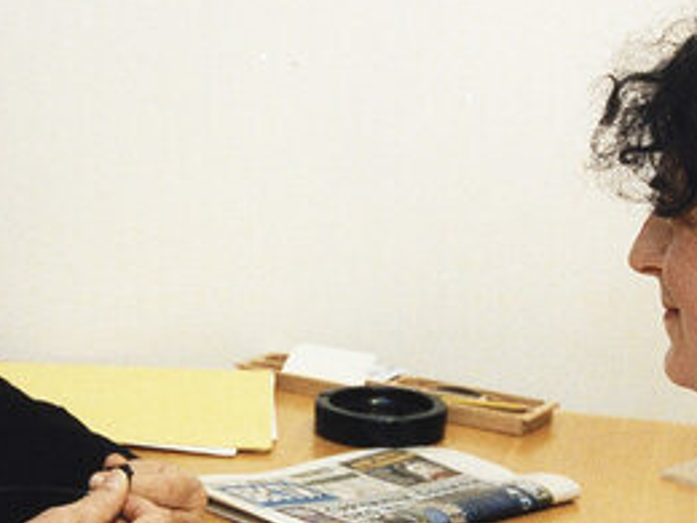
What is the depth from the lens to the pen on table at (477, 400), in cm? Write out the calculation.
Edges: (409, 386), (538, 399)
Real size parallel to the image plane ≈ 19.1 cm
Size in pixels = √((538 − 409)² + (399 − 386)²) = 130 px
Focal length ≈ 1430 px
Distance = focal length × real size / size in pixels = 1430 × 19.1 / 130 = 210.1 cm
